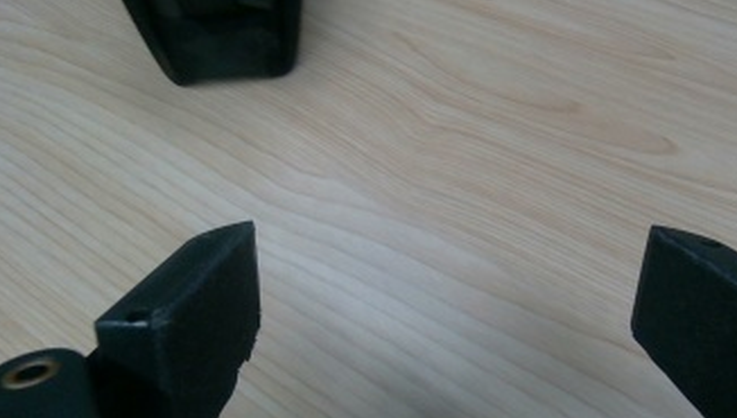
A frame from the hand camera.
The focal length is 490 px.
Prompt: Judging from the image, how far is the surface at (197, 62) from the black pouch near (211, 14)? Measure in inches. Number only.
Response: 1

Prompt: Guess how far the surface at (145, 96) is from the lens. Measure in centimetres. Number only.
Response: 23

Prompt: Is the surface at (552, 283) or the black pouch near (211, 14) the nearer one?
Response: surface at (552, 283)

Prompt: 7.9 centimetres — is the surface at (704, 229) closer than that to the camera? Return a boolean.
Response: False

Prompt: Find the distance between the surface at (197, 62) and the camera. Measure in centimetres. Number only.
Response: 22

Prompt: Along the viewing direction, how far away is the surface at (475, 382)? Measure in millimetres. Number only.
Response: 141

